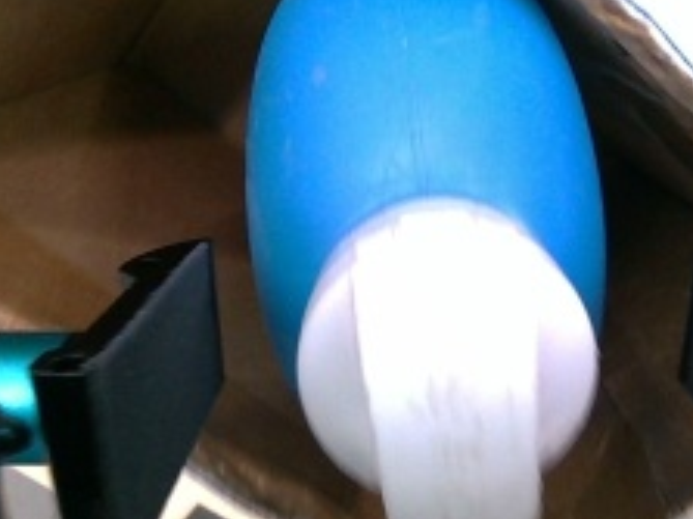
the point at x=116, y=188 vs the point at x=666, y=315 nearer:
the point at x=666, y=315
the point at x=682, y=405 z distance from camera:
13.0 cm
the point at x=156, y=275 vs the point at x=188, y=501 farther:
the point at x=188, y=501
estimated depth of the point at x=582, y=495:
14.2 cm
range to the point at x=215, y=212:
20.1 cm
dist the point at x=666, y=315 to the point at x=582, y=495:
4.4 cm
